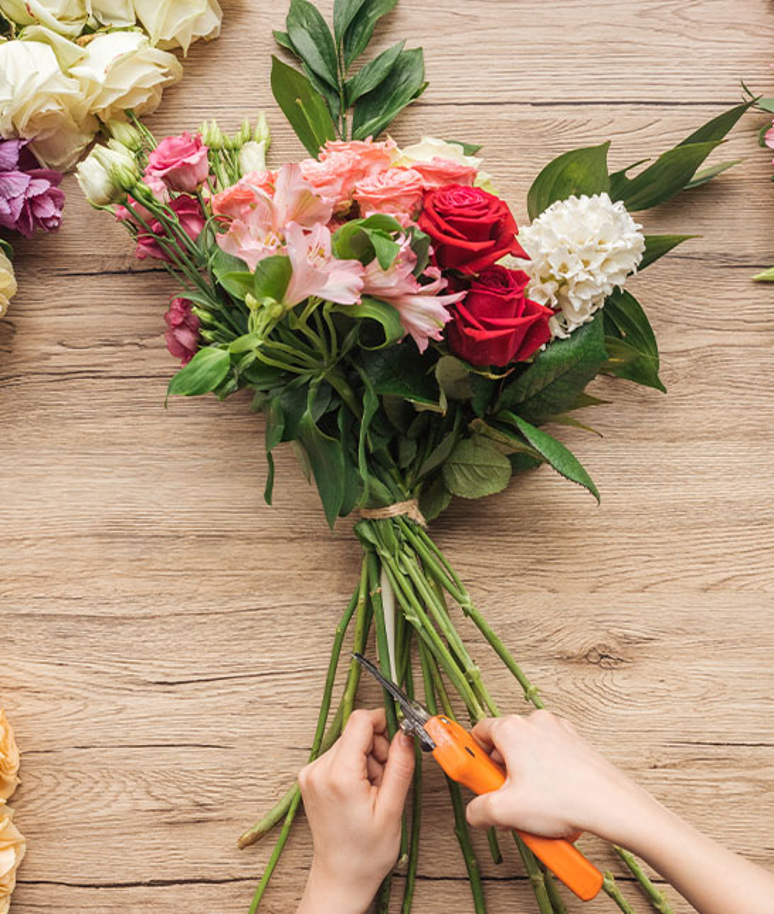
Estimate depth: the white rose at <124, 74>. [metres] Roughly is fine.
0.78 metres
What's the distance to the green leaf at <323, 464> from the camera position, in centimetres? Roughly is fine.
71 centimetres
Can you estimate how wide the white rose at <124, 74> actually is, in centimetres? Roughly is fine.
7 centimetres
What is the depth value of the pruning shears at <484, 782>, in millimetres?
674 millimetres
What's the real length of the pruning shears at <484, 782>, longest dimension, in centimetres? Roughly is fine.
19 centimetres
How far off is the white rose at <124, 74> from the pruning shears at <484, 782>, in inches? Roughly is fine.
19 inches
